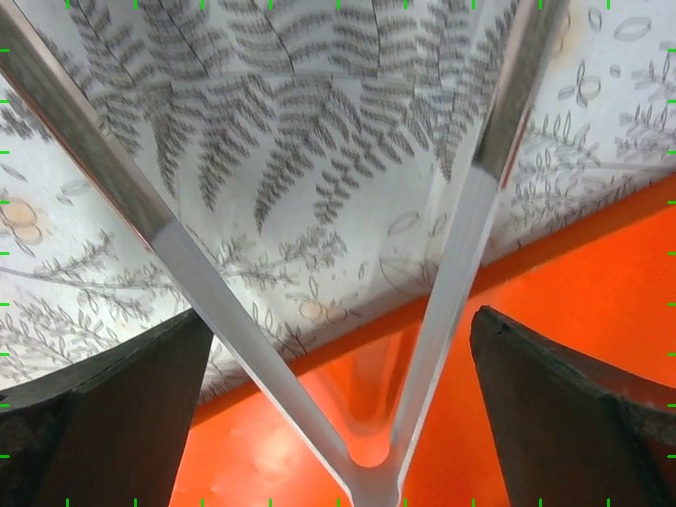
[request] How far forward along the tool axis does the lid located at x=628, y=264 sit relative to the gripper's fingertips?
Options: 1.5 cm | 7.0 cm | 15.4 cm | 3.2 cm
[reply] 3.2 cm
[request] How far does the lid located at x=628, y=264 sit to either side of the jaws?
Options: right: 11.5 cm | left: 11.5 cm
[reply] right: 11.5 cm
